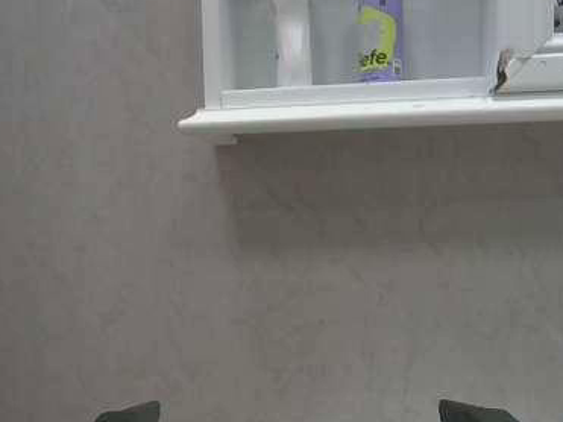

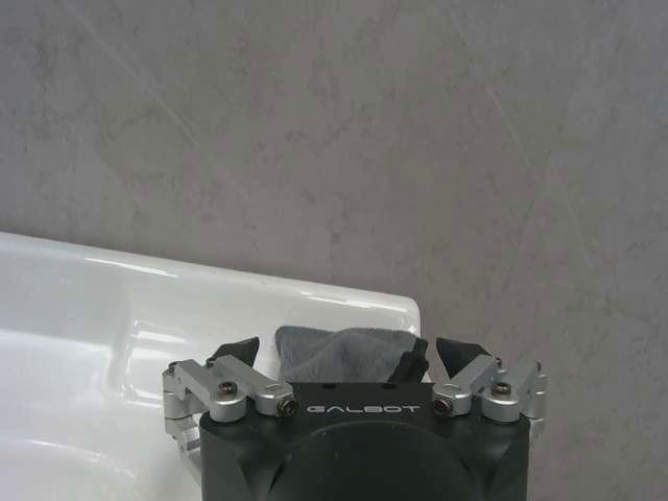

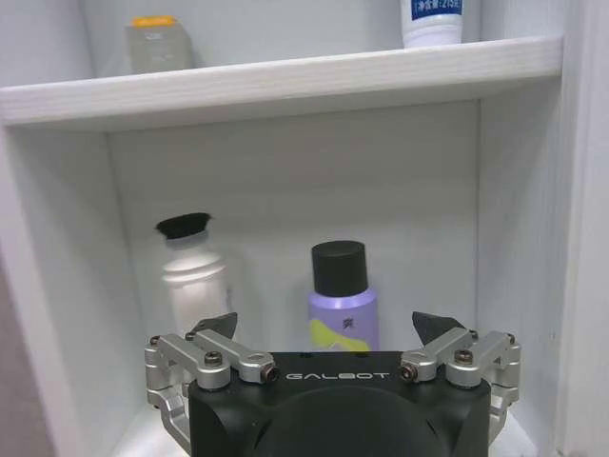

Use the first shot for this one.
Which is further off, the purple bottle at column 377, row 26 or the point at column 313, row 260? The point at column 313, row 260
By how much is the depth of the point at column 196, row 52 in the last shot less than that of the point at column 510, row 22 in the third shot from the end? 0.276 metres
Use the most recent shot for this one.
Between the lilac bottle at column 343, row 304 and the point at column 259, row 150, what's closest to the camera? The lilac bottle at column 343, row 304
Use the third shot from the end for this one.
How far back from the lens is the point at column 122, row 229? About 0.690 metres
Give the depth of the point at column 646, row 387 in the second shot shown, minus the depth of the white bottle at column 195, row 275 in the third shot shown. 0.186 metres
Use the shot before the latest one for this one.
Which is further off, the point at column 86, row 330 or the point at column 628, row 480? The point at column 628, row 480
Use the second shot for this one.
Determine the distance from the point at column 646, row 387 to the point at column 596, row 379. About 0.057 metres
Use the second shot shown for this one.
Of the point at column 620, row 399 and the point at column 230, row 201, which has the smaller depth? The point at column 230, row 201
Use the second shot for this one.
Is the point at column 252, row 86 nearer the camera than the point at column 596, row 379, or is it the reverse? The point at column 252, row 86
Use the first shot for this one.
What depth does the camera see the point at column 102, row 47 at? About 0.687 metres
